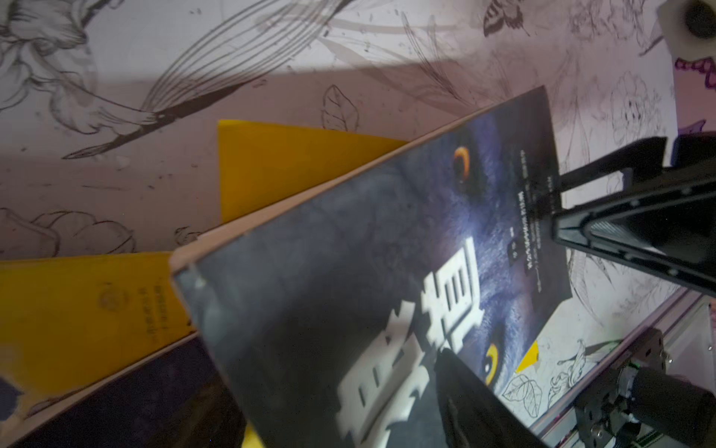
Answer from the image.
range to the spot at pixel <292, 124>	170 millimeters.
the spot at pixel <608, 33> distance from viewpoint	313 millimeters.
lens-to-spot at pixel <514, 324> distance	141 millimeters.
